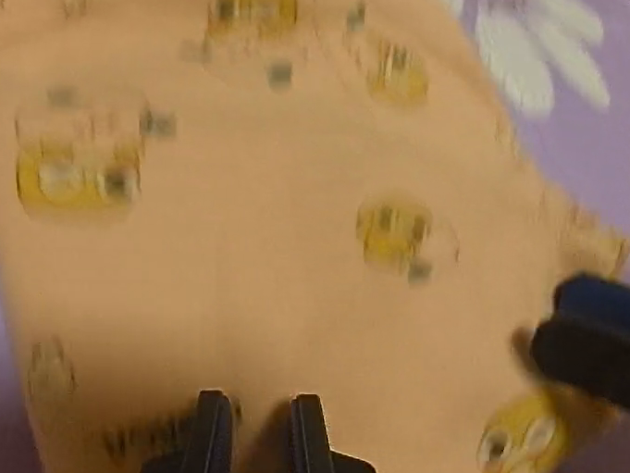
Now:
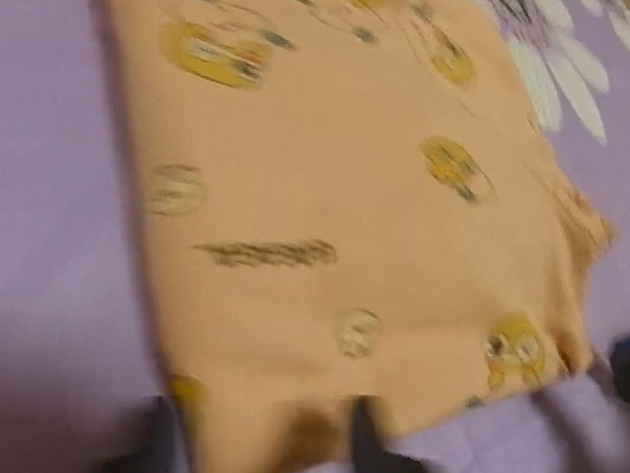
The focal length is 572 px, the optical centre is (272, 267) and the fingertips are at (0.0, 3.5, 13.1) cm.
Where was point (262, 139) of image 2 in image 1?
[141, 279]
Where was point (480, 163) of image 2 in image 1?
[438, 213]
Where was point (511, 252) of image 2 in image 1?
[495, 320]
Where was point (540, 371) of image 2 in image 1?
[555, 453]
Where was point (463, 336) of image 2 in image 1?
[449, 453]
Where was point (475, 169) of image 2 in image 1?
[428, 229]
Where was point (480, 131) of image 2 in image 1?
[435, 167]
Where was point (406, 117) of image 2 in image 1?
[330, 182]
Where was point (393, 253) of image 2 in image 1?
[328, 380]
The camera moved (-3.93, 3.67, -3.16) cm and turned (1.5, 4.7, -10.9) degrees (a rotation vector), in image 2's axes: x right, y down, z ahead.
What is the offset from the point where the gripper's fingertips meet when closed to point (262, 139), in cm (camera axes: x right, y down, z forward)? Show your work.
In image 1: (141, 279)
Lens distortion: small
With the camera's turn undone = (141, 279) rotated by (-1.5, -4.7, 10.9) degrees = (89, 264)
Parallax in x = 89 - 262 = -173 px
Pixels from centre = 89 - 272 = -183 px
Depth = (focal length × move right - pixels from centre × move ahead) / parallax = (572 × (-3.93) - (-183) × (-3.16)) / (-173) = (-2247.96 - 578.28) / (-173) = -2826.24 / (-173) = 16.3 cm
Right of the camera = (x - centre x) × depth / focal length = (262 - 272) × 16.3 / 572 = -0.3 cm
Down from the camera = (y - centre y) × depth / focal length = (139 - 267) × 16.3 / 572 = -3.6 cm
From the fingertips = (right, down, depth) - fingertips = (-0.3, -3.6, 16.3) - (0.0, 3.5, 13.1) = (-0.3, -7.1, 3.2) cm
Would closing now pinch that exact spot? no
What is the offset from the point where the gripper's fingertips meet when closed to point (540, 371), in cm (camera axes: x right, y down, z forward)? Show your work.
In image 1: (555, 453)
Lens distortion: too large to triangulate
Depth by eye ≈ 18.5 cm
Right of the camera ≈ 9.5 cm
Down from the camera ≈ 3.7 cm
From the fingertips = (right, down, depth) - fingertips = (9.5, 3.7, 18.5) - (0.0, 3.5, 13.1) = (9.5, 0.2, 5.4) cm
Would closing now pinch that exact spot? no
